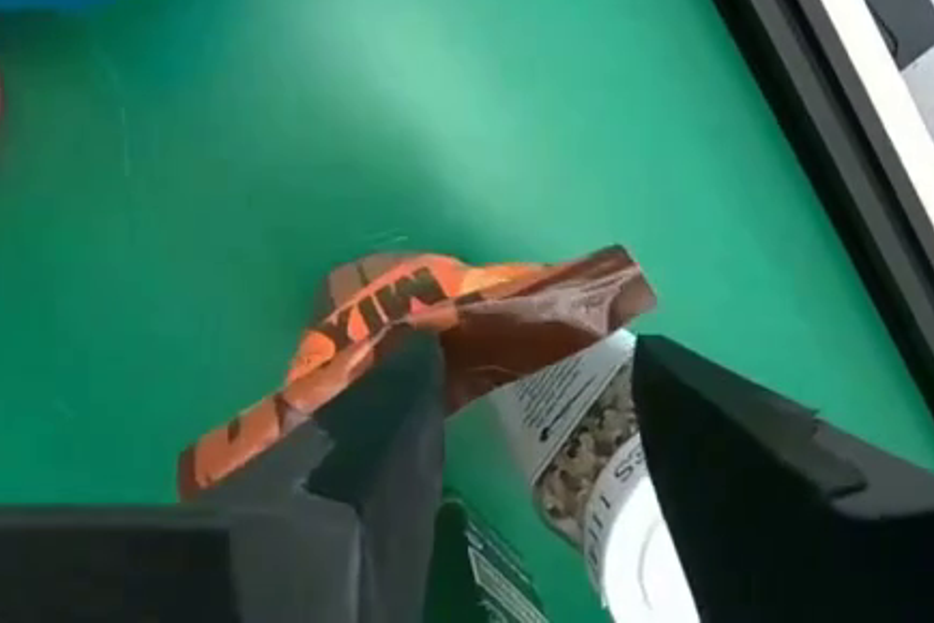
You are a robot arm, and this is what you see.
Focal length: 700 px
(1) Compute the displacement from the fingertips to the reddish-brown packet at (518, 314) in the end-effector frame. Tell me briefly.
Solution: About 0.005 m left, 0.010 m up and 0.005 m back.
